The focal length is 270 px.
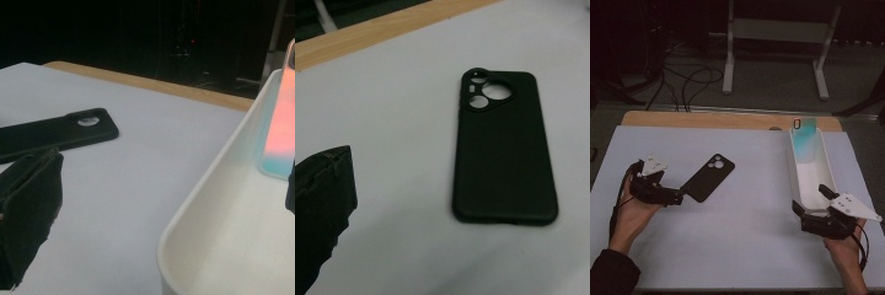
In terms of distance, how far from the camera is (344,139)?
0.25 metres

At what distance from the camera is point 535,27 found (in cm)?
34.0

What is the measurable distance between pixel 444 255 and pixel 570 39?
295mm

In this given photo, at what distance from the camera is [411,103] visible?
26.9cm

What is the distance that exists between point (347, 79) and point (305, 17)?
5.422 feet

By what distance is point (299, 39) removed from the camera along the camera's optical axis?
1.50m

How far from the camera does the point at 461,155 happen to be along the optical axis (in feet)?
0.71

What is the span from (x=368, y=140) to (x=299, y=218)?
0.18 meters

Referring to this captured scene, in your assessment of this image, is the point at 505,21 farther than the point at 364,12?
No

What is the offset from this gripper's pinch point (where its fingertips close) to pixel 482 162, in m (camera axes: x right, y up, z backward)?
(0.015, -0.005, -0.099)

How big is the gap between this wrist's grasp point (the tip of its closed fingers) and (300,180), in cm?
6.8

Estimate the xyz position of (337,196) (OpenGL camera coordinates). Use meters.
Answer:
(-0.030, -0.014, -0.080)

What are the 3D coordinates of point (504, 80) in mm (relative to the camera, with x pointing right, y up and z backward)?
(63, 68, -266)

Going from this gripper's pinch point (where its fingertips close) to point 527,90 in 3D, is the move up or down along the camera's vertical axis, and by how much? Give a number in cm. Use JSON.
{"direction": "up", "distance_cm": 6.4}

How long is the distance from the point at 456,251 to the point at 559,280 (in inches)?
2.73

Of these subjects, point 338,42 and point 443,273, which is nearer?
point 443,273

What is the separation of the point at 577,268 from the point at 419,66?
9.64 inches

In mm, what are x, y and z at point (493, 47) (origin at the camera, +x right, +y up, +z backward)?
(62, 121, -318)

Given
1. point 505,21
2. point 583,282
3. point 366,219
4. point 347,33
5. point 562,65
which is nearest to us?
point 583,282

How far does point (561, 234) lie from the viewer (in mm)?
184

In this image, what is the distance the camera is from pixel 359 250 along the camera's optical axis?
188 millimetres

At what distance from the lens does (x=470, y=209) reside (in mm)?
190

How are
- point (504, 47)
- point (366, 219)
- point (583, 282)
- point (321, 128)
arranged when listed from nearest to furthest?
point (583, 282), point (366, 219), point (321, 128), point (504, 47)

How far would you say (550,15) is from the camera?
0.36 meters

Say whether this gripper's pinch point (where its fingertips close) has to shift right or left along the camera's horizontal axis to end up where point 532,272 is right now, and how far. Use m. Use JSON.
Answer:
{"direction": "right", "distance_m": 0.042}

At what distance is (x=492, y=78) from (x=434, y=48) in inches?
3.72

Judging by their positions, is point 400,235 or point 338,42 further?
point 338,42
